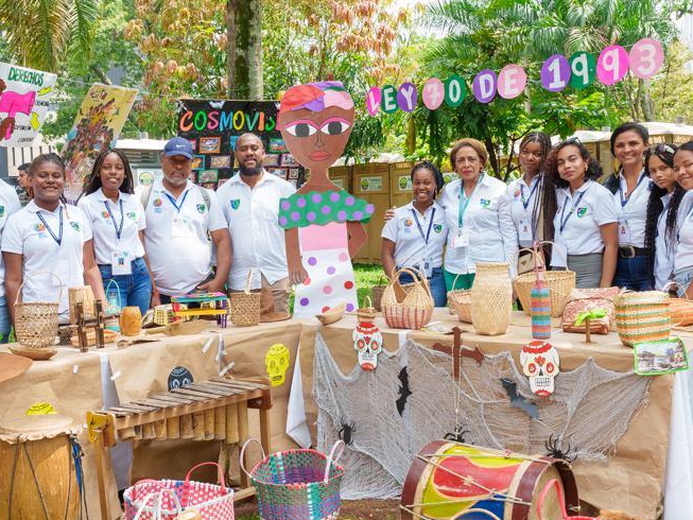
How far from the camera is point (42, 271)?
3676 mm

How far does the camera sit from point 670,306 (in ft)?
11.9

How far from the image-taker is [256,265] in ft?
16.0

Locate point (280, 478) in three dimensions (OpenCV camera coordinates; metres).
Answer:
(-0.30, 1.00, 3.70)

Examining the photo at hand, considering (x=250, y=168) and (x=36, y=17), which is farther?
(x=36, y=17)

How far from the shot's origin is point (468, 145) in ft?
16.6

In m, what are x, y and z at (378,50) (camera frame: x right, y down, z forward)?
(0.53, -3.57, 13.74)

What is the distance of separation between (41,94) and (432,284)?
3.77m

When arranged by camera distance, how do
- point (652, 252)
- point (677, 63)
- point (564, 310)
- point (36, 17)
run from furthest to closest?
point (677, 63), point (36, 17), point (652, 252), point (564, 310)

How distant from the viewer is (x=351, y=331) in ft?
13.5

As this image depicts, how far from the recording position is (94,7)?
40.6 ft

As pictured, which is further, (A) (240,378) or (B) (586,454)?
(A) (240,378)

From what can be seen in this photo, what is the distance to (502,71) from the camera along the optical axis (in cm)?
619

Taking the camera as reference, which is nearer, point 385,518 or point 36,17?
point 385,518

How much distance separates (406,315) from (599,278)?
4.48 ft

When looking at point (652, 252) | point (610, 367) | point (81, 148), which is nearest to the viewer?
point (610, 367)

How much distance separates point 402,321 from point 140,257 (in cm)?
168

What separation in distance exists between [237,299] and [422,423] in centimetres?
116

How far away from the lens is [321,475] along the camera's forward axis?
374 cm

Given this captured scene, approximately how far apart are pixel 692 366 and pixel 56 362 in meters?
2.81

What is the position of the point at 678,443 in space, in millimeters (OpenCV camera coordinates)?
(1299, 717, 3230)

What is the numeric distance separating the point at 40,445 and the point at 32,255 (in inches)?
48.6

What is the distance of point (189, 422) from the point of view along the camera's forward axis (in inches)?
138
